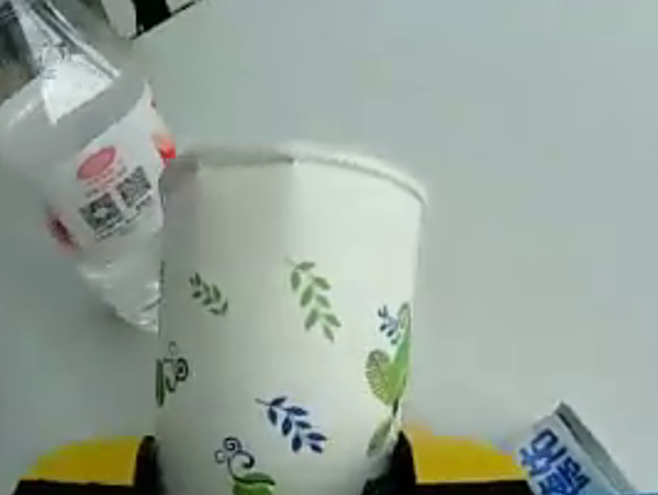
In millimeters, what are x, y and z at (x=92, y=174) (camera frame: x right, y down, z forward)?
(-69, -21, 141)

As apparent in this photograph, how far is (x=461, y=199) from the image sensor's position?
0.250 metres

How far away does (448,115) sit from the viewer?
11.24 inches

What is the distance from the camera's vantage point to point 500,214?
24.3 cm

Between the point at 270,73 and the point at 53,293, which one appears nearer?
the point at 53,293

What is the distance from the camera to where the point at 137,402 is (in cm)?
20.3

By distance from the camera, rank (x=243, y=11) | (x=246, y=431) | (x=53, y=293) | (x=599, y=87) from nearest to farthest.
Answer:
(x=246, y=431) < (x=53, y=293) < (x=599, y=87) < (x=243, y=11)

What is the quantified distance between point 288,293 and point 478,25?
31.7 centimetres

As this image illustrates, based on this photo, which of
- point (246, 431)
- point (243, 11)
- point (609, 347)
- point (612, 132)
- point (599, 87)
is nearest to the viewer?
point (246, 431)

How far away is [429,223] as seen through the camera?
0.244m

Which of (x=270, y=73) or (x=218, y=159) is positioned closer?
(x=218, y=159)

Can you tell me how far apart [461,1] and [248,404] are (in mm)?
362

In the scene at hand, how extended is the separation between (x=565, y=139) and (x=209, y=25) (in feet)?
0.885

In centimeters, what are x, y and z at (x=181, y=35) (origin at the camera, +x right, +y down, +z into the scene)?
(-11.1, -16.2, 36.6)

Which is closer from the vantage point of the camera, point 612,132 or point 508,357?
point 508,357

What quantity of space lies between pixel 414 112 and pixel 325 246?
0.712 feet

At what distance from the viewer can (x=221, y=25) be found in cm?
36.6

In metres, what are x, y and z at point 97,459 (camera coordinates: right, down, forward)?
(-0.043, 0.042, 0.088)

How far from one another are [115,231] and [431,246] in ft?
0.458

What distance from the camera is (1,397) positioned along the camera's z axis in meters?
0.205

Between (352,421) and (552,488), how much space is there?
0.110 meters

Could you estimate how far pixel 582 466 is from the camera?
0.154 metres

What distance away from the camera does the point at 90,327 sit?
226 mm
